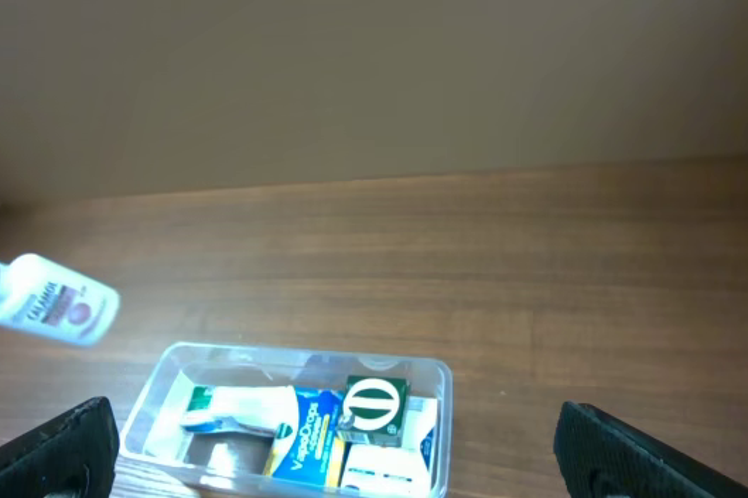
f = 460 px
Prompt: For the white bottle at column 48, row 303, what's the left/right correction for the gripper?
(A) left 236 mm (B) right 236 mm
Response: (A) left 236 mm

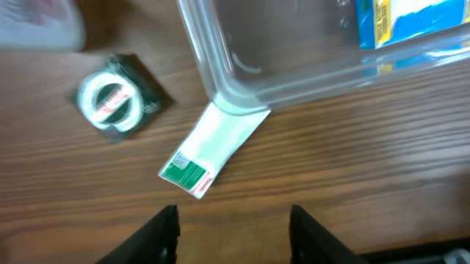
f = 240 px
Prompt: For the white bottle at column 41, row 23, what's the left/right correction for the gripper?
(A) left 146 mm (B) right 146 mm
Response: (A) left 146 mm

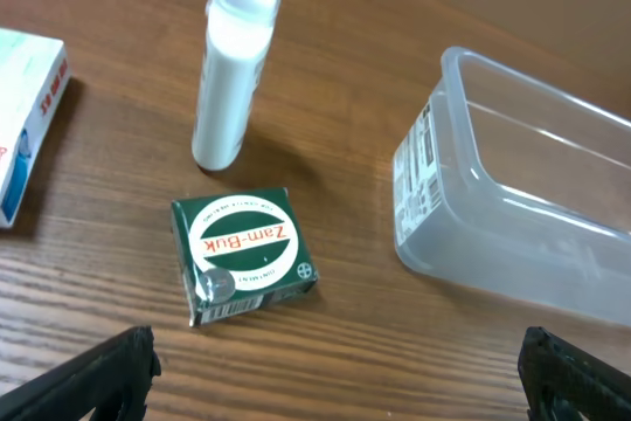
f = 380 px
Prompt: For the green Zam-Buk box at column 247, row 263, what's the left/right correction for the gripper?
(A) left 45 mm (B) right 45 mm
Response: (A) left 45 mm

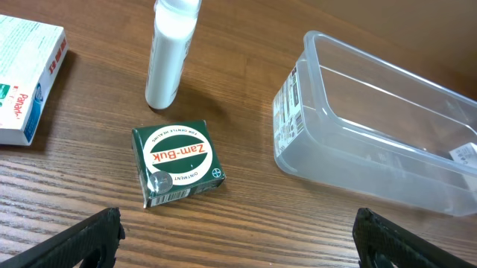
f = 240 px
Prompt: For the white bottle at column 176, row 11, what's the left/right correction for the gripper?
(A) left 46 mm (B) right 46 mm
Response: (A) left 46 mm

